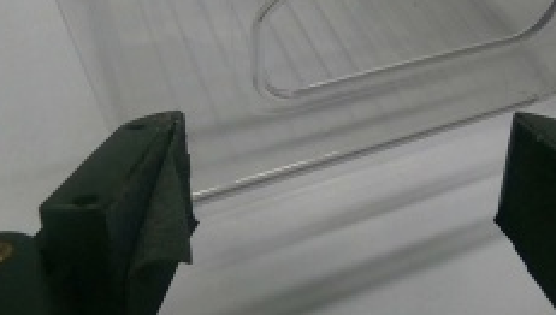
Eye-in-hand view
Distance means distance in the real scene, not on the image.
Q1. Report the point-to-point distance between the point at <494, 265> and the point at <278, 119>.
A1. About 82 millimetres

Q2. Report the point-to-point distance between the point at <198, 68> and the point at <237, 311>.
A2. About 66 millimetres

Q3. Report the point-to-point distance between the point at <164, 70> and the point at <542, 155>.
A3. About 75 millimetres

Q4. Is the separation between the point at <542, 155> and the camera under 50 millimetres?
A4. No

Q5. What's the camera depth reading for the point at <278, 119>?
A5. About 175 millimetres

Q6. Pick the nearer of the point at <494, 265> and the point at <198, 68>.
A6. The point at <198, 68>

